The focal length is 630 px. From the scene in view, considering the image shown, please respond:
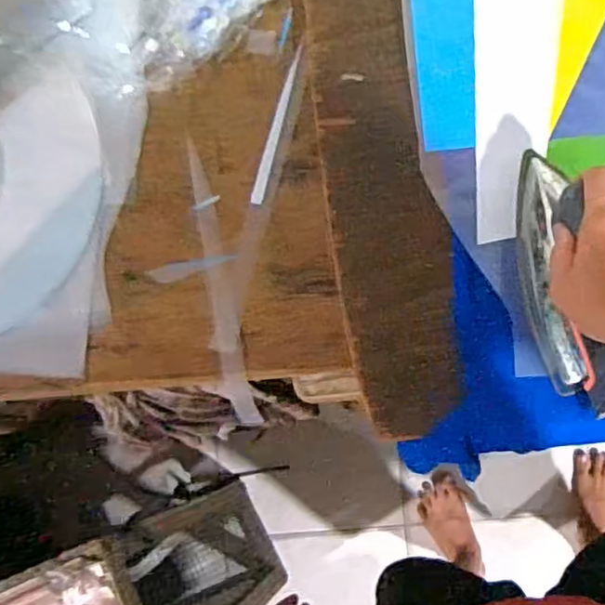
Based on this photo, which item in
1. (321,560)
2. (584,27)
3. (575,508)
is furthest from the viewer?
(321,560)

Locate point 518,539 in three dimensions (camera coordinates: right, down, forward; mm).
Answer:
(455, 502, 1211)

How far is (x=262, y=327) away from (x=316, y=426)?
799 millimetres

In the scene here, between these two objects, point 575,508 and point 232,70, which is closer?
point 232,70

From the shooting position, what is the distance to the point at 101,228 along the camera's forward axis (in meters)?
0.66

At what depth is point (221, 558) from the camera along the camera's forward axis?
1293 millimetres

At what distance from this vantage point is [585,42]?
55.5 cm

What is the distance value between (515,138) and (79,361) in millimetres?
446

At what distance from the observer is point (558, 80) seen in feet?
1.82

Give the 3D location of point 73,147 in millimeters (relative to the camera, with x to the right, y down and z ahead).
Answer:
(-198, -134, 671)

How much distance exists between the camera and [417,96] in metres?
0.58

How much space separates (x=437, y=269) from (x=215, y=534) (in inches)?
37.32

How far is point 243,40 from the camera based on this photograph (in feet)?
2.17

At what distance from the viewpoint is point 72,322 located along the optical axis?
639mm

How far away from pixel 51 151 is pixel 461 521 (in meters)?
0.99

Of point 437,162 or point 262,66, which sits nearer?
point 437,162

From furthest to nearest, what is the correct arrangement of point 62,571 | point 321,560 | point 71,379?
1. point 321,560
2. point 62,571
3. point 71,379

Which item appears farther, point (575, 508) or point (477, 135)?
point (575, 508)

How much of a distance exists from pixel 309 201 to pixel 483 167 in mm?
159

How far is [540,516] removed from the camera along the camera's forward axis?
1.21 m

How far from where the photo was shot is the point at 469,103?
0.57 meters

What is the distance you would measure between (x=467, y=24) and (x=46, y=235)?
42.9 cm

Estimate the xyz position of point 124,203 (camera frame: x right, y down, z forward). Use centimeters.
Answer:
(-15.4, -8.4, 66.0)
